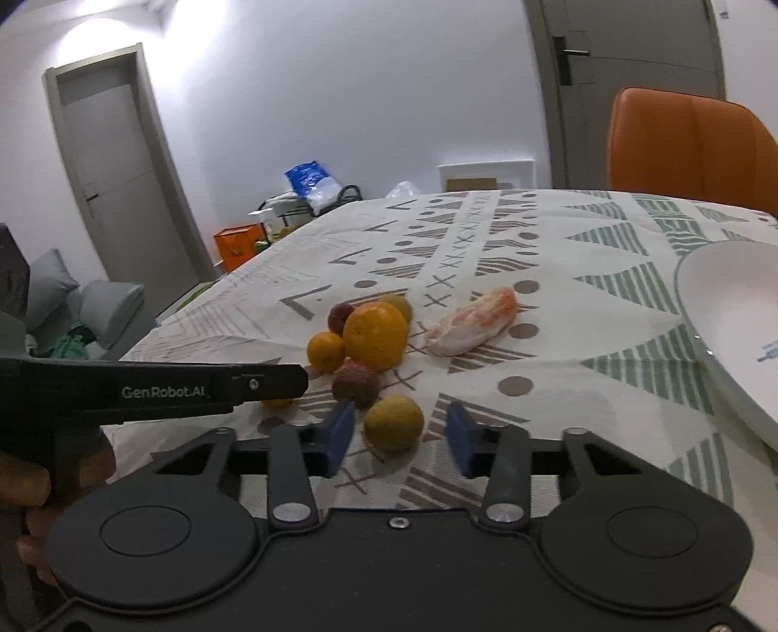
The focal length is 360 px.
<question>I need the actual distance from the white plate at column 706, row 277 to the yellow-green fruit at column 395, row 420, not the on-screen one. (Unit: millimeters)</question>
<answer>Roughly 210mm</answer>
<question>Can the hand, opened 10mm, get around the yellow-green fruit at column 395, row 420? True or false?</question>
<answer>False</answer>
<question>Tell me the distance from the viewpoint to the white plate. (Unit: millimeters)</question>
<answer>Roughly 169mm</answer>
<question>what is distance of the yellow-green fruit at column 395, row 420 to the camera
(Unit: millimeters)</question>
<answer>Roughly 154mm</answer>
